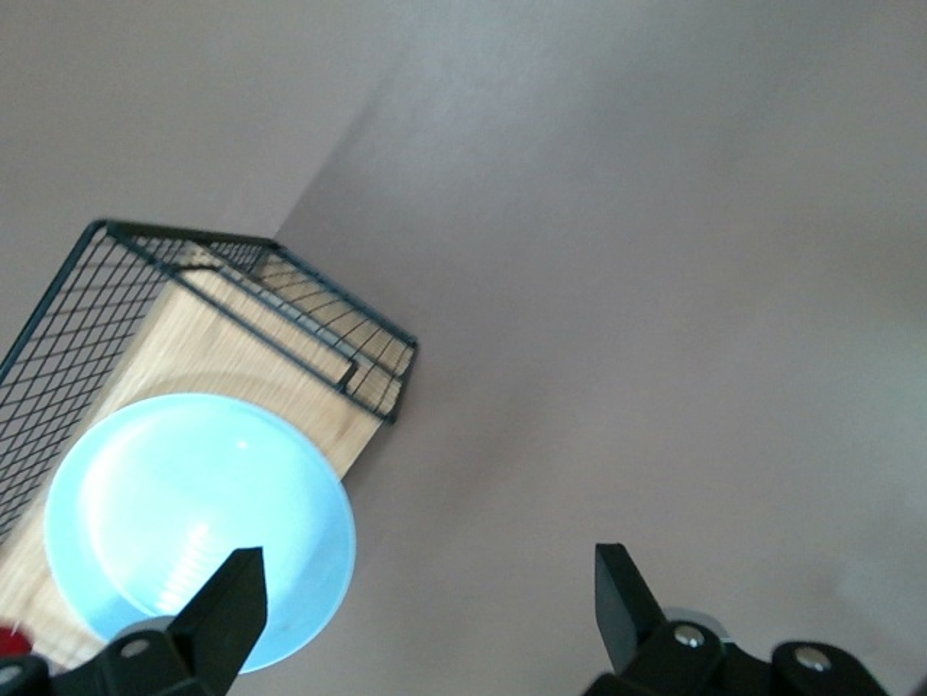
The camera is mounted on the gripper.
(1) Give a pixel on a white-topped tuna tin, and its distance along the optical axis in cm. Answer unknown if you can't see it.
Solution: unknown
